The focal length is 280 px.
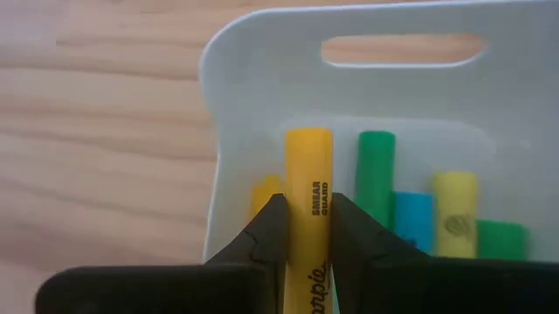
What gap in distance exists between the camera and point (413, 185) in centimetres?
14.0

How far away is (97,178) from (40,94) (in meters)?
0.10

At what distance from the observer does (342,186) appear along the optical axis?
0.514 feet

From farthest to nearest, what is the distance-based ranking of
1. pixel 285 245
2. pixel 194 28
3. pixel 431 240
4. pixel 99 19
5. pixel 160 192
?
pixel 99 19
pixel 194 28
pixel 160 192
pixel 431 240
pixel 285 245

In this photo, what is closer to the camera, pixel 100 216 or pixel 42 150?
pixel 100 216

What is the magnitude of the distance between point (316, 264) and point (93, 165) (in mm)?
183

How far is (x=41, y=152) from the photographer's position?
21.2 cm

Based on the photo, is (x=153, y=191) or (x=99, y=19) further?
(x=99, y=19)

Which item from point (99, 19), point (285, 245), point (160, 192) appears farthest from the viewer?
point (99, 19)

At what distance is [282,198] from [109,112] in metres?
0.17

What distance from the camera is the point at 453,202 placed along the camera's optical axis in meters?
0.13

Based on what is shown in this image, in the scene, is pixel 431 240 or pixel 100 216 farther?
pixel 100 216

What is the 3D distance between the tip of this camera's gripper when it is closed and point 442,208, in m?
0.07

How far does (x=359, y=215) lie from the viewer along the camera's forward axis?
8.6cm

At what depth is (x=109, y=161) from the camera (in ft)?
0.65

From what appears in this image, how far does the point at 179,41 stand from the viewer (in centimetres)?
20.8

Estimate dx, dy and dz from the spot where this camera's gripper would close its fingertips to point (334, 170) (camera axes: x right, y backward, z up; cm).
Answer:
(2.2, -5.1, 1.2)

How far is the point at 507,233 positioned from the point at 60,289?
154 mm

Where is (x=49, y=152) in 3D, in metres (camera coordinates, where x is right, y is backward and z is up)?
(-0.171, -0.210, 0.005)

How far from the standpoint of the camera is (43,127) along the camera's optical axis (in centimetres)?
21.7

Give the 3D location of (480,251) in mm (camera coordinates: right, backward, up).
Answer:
(89, -123, -41)

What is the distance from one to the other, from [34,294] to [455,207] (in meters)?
0.26

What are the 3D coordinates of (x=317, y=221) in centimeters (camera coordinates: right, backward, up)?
(1.2, -8.8, -2.0)

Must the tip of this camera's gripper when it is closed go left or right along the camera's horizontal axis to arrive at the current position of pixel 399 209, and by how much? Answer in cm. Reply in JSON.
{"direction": "right", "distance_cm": 4.6}

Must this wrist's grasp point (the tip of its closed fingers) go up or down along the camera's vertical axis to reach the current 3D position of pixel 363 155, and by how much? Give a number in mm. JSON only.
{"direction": "up", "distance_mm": 20}

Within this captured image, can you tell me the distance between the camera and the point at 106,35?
22.5 cm

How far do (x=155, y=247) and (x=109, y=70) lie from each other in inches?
5.51
